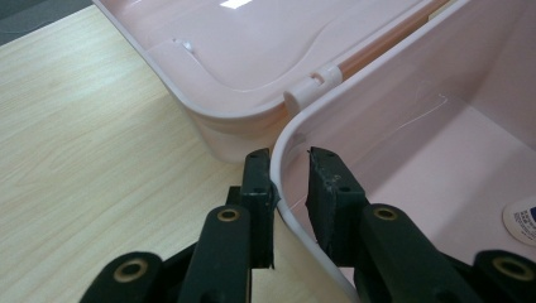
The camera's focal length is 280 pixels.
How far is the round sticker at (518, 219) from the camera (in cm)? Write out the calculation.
Real size ≈ 2.8 cm
Opposite edges: (518, 201), (518, 240)
Size in the image = 240 - 201 = 39 px
Distance from the camera = focal length * real size / size in the image = 280 * 2.8 / 39 = 20.1 cm
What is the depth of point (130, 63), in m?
0.269
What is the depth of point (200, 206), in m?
0.206
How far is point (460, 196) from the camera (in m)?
0.203
